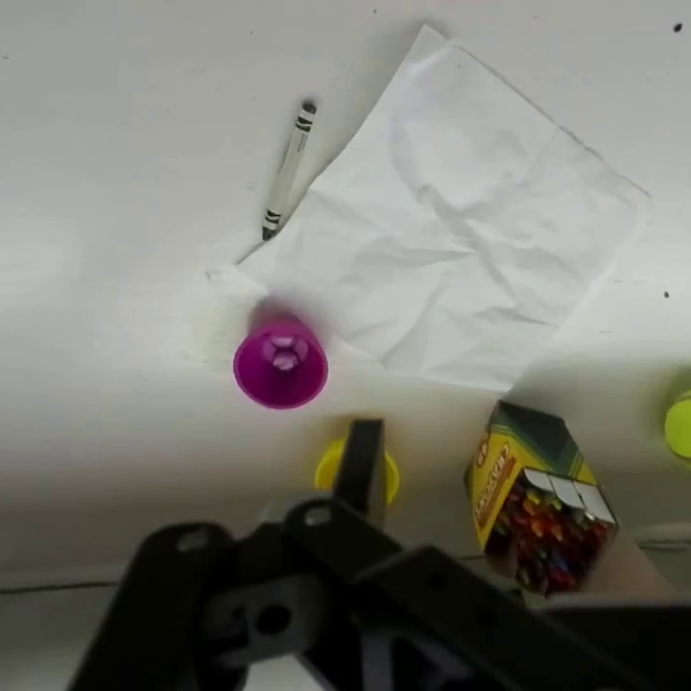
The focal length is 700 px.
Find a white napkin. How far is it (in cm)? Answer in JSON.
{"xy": [463, 222], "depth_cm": 46.8}
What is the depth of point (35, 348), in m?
0.47
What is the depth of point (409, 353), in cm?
50.5
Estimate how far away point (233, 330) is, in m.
0.48
